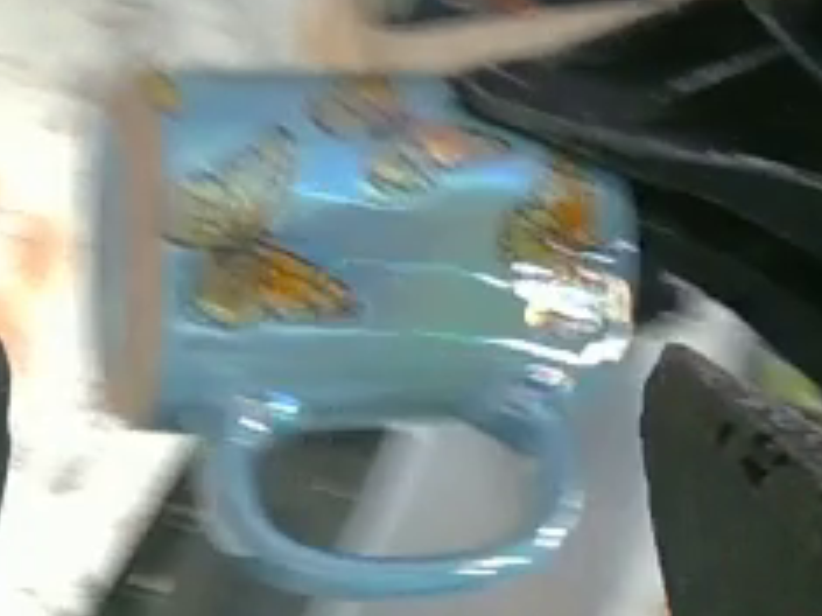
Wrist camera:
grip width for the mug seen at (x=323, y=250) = 119 mm
